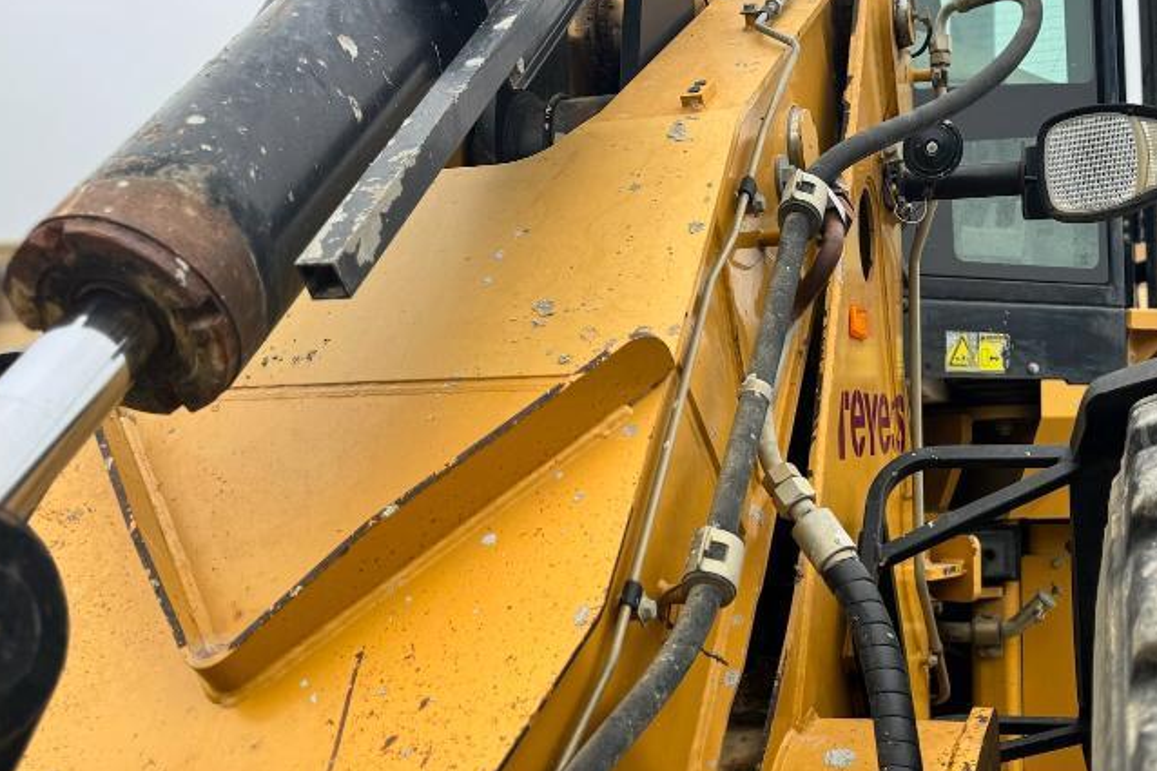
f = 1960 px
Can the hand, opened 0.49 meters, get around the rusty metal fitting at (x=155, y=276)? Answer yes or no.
Yes.
